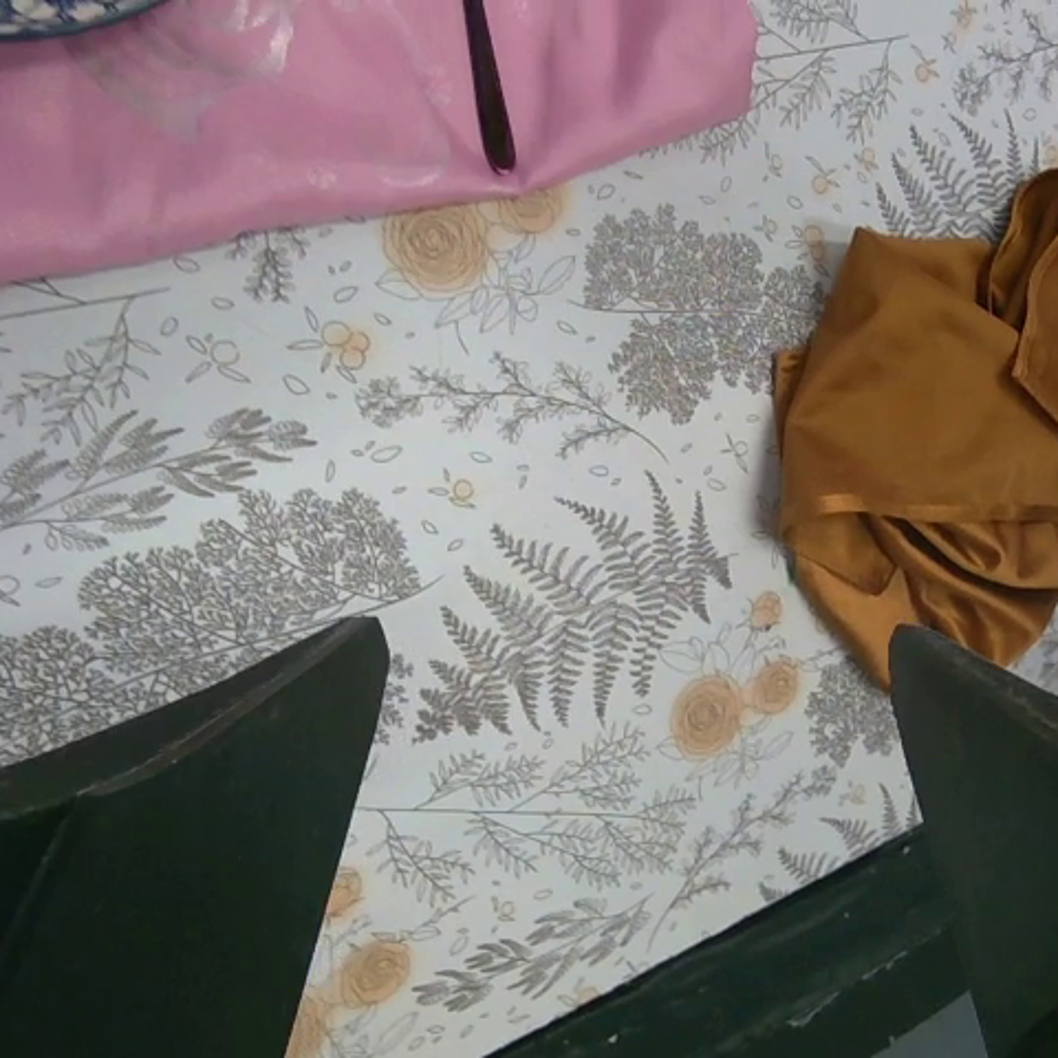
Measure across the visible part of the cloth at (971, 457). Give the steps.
Actual size: about 22.6 cm
Opposite edges: (902, 238), (1030, 644)
Size in pixels = sqrt((1030 - 902)^2 + (644 - 238)^2) = 426 px
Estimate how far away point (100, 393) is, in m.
0.268
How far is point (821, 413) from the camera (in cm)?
38.8
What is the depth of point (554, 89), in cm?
32.2
